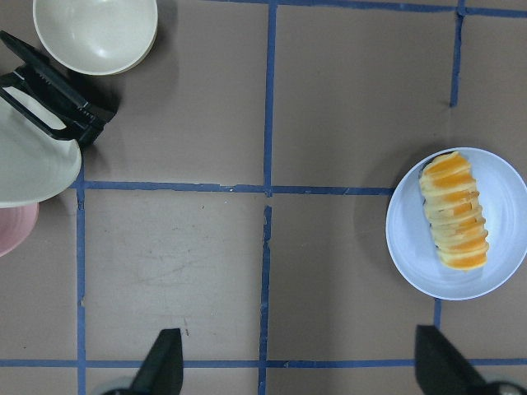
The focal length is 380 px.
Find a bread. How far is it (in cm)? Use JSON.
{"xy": [447, 183], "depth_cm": 46.8}
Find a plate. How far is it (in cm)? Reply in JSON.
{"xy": [502, 188], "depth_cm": 51.2}
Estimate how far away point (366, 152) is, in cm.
50.6
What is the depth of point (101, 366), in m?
0.510
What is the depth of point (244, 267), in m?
0.509
